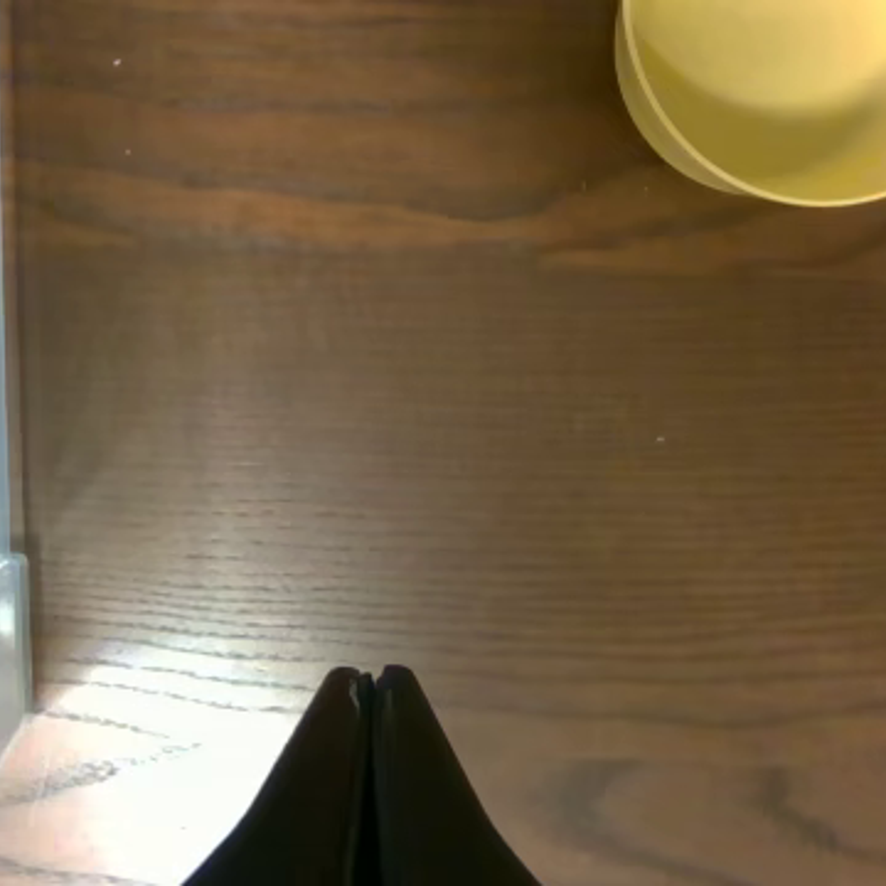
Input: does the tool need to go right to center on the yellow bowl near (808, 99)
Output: yes
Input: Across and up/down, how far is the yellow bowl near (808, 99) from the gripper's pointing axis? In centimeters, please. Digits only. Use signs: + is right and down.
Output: [15, -6]
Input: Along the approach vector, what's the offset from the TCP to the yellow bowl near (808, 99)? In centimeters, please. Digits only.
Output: 22
